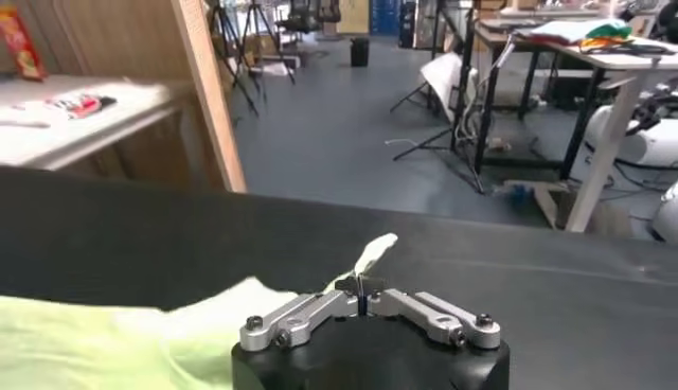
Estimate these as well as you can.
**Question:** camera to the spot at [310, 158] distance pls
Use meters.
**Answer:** Close to 2.394 meters.

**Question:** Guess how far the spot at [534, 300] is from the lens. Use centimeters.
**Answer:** I'd say 29.7 centimeters.

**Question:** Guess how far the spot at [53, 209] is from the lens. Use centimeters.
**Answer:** It's 44.9 centimeters away.

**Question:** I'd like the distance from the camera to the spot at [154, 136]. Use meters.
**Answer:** 1.124 meters, roughly.

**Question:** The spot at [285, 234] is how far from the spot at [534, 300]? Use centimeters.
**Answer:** 24.8 centimeters

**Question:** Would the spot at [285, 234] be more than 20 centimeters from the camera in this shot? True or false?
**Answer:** true

